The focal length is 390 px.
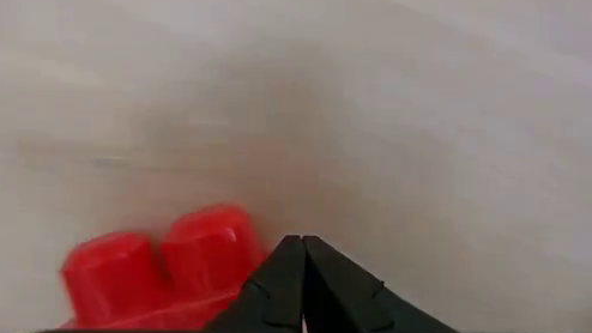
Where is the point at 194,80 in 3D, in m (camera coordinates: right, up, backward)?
(-0.032, 0.027, -0.120)

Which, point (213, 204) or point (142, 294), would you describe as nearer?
point (142, 294)

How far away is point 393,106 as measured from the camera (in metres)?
0.13

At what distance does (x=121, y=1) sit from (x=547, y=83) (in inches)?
5.31

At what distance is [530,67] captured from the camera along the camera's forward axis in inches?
5.03

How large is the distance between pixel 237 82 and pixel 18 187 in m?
0.08

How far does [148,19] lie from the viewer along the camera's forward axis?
0.12m

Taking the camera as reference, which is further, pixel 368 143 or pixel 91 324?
pixel 368 143

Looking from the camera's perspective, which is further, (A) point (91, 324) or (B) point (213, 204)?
(B) point (213, 204)

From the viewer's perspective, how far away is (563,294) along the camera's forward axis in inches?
5.70

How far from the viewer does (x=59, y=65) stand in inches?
4.56

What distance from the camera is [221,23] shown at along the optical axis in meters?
0.12

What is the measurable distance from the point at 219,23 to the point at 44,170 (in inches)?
2.94

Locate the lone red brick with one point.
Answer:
(161, 267)

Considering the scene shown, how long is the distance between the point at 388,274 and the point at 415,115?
0.06 metres

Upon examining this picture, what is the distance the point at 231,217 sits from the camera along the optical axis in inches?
4.27

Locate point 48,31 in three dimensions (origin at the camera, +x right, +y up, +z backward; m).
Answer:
(-0.076, 0.041, -0.114)

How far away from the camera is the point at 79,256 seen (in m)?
0.11
